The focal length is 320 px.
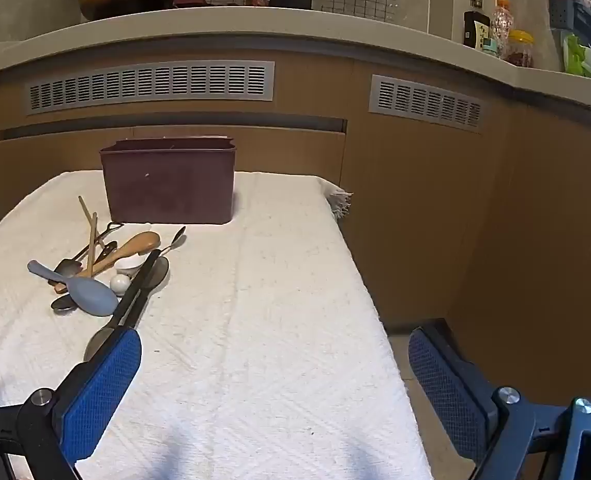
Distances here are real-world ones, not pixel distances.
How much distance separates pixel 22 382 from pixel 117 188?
0.924ft

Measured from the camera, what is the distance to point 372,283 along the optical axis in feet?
2.628

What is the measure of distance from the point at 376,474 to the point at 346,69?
2.031 feet

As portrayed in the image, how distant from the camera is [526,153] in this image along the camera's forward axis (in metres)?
0.565

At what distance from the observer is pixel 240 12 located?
45.9 cm

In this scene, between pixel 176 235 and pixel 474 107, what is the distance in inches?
26.14

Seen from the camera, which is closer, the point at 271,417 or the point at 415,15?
the point at 271,417

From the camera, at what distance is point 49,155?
564 millimetres

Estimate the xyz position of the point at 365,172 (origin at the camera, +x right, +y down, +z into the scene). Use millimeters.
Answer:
(149, -142, 654)

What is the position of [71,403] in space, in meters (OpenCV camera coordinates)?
(-0.056, 0.042, 0.058)

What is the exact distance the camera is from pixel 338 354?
248mm

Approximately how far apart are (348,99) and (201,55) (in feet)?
0.980

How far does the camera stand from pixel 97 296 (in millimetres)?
250

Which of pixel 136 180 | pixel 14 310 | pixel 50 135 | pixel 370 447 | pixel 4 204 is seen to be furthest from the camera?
pixel 4 204

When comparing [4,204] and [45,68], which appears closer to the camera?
[45,68]

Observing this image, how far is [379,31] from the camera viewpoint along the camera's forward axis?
0.490m

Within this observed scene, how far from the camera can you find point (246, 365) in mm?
229

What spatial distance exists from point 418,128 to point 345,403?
1.917ft

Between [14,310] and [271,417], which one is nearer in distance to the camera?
[271,417]

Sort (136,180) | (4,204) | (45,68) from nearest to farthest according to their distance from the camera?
1. (136,180)
2. (45,68)
3. (4,204)

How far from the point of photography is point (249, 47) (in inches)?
20.30

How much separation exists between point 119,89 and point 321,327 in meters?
0.594

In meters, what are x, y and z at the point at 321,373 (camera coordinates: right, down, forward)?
(0.021, 0.103, 0.229)
